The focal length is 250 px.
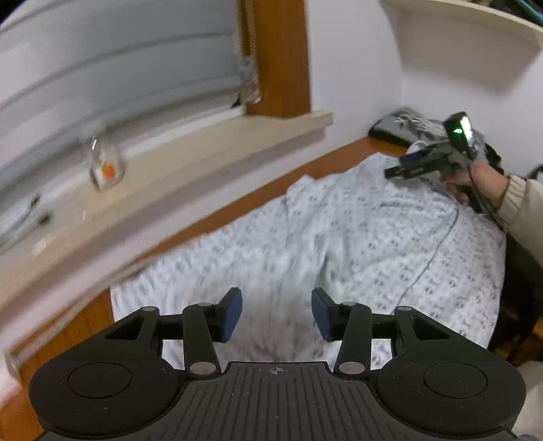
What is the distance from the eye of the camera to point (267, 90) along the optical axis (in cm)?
40.9

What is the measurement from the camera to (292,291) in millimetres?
265

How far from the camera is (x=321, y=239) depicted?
1.062 ft

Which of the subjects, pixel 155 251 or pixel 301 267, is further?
pixel 155 251

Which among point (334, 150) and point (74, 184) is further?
point (334, 150)

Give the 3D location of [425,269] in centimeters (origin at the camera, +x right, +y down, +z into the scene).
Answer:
(18.2, 4.6, 27.2)

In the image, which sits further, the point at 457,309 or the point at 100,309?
the point at 100,309

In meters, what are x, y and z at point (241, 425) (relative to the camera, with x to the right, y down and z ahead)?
(-0.007, 0.040, 0.040)

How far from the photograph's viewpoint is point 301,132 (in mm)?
428

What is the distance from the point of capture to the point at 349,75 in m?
0.510

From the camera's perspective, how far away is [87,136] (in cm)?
23.9

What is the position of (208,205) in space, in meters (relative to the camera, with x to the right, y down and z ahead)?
(-0.112, -0.044, 0.400)

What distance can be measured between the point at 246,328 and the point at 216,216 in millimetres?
217

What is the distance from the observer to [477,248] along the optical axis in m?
0.280

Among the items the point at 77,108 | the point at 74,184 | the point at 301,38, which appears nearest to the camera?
the point at 77,108

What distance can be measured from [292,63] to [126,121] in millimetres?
289

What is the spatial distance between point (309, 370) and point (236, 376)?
0.019 metres

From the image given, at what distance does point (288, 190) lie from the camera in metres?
0.414

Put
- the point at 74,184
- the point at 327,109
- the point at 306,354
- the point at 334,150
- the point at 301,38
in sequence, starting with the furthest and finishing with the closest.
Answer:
1. the point at 334,150
2. the point at 327,109
3. the point at 301,38
4. the point at 74,184
5. the point at 306,354

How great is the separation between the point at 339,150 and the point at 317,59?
0.776 ft

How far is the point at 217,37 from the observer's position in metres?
0.332

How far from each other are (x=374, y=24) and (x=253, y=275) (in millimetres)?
730

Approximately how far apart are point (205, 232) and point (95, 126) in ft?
0.738
